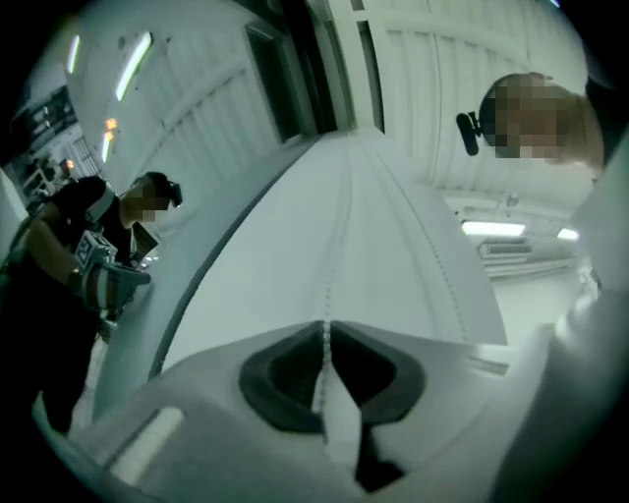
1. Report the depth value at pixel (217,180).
178.4 cm
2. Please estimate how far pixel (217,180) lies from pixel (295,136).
163.2 cm
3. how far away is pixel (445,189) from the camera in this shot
126.9 cm
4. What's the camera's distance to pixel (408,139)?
103.4 cm
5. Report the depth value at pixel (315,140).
71.1 cm
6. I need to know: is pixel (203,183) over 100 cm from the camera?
yep
